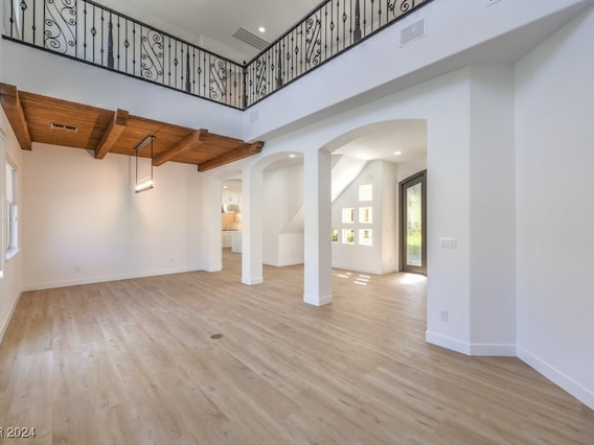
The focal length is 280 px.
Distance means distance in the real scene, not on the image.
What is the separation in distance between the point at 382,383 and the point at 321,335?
118 centimetres

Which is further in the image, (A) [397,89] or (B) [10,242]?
(B) [10,242]

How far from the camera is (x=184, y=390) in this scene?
251 cm

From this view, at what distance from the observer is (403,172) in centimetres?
769

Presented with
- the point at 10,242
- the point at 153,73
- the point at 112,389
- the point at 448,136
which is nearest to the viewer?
the point at 112,389

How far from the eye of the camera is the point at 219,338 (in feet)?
11.8

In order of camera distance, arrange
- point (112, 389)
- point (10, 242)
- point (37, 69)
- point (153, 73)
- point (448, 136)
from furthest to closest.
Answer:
point (153, 73) → point (10, 242) → point (37, 69) → point (448, 136) → point (112, 389)

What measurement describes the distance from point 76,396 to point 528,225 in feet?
14.7

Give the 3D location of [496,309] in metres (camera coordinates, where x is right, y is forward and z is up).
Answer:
(2.19, 2.95, -0.95)

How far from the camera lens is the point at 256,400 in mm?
2339

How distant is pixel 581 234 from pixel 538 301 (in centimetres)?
81

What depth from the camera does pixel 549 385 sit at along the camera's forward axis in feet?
7.79

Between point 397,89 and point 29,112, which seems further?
point 29,112

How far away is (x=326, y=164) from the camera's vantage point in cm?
491

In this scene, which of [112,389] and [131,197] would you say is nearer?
[112,389]

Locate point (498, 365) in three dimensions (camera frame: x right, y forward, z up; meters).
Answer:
(2.07, 2.76, -1.46)

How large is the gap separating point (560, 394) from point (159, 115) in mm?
6279

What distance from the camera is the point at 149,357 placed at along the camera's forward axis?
313cm

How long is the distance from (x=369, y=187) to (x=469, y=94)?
482 cm

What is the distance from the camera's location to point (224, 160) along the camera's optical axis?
708cm

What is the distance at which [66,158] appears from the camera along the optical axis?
21.4 feet

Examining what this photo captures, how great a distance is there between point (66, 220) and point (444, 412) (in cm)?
782

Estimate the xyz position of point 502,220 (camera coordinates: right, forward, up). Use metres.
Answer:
(2.25, 2.94, 0.02)
